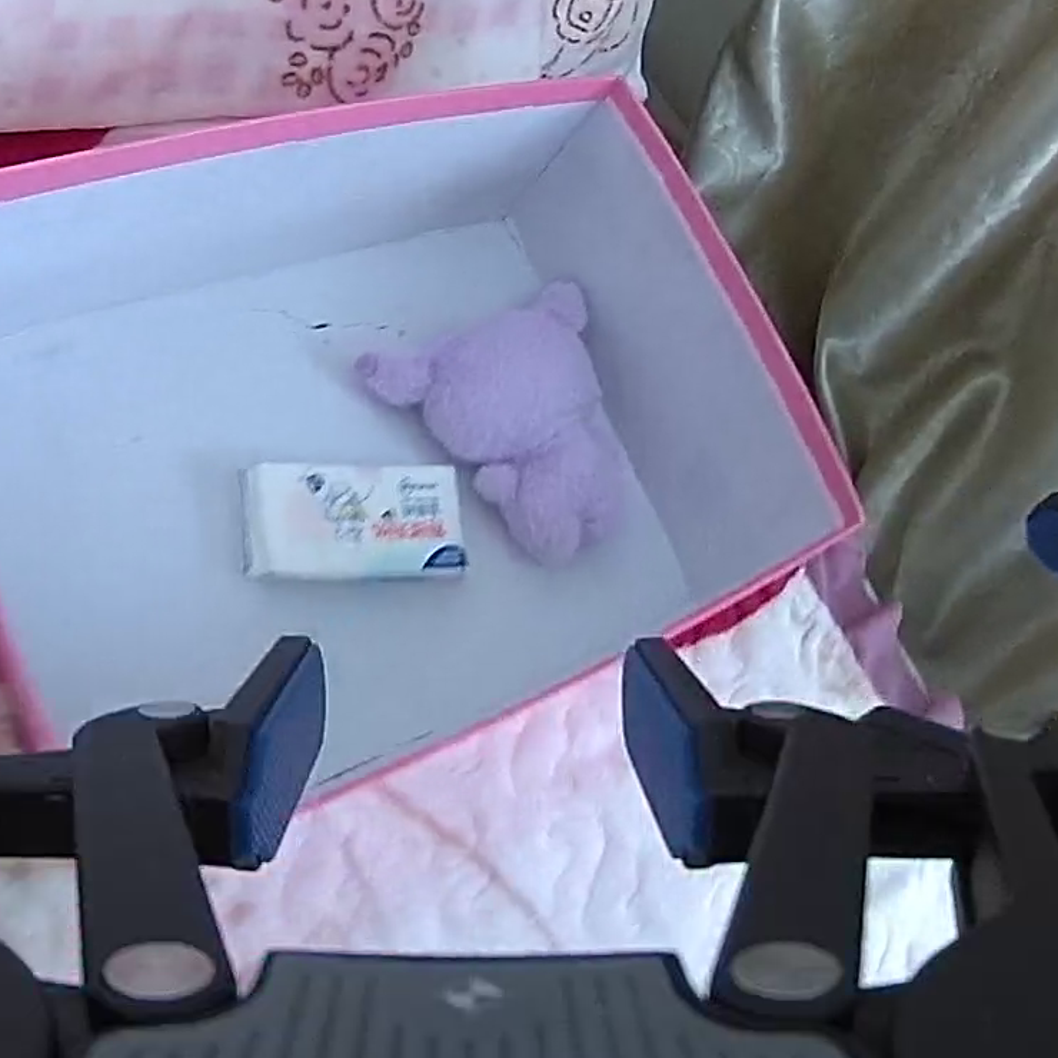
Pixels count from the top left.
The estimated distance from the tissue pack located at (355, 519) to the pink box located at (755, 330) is 17 cm.
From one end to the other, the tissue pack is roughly 8 cm.
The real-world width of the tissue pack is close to 4 cm.
